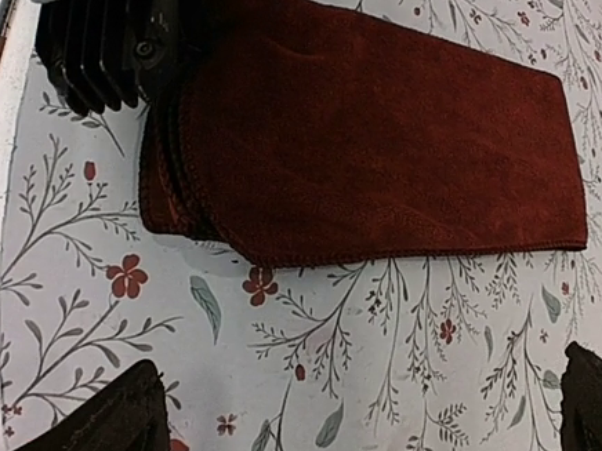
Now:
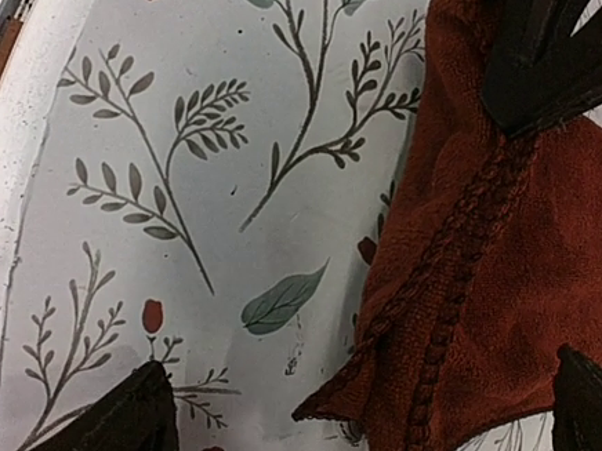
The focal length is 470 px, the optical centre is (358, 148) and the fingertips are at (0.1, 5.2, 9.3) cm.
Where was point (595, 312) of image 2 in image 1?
[453, 176]
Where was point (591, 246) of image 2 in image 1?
[433, 123]
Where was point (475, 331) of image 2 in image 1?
[308, 176]
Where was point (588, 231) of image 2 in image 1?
[428, 111]
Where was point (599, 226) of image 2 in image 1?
[442, 108]
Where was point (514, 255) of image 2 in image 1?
[336, 128]
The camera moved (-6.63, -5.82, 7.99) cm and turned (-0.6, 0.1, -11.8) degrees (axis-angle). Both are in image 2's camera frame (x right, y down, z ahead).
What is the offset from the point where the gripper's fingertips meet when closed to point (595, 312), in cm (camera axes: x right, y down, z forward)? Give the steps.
In image 1: (453, 176)
Lens distortion: too large to triangulate
Depth ~ 20.8 cm
Right of the camera ~ 12.1 cm
Down from the camera ~ 8.4 cm
From the fingertips = (right, down, depth) - fingertips = (12.1, 8.4, 20.8) - (0.1, 5.2, 9.3) = (12.0, 3.2, 11.5) cm
Would closing now pinch that exact spot? no
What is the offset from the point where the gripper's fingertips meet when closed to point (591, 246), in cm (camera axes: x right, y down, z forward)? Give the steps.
In image 1: (433, 123)
Lens distortion: too large to triangulate
Depth ~ 21.2 cm
Right of the camera ~ 11.7 cm
Down from the camera ~ 4.9 cm
From the fingertips = (right, down, depth) - fingertips = (11.7, 4.9, 21.2) - (0.1, 5.2, 9.3) = (11.6, -0.3, 11.9) cm
Would closing now pinch that exact spot? no
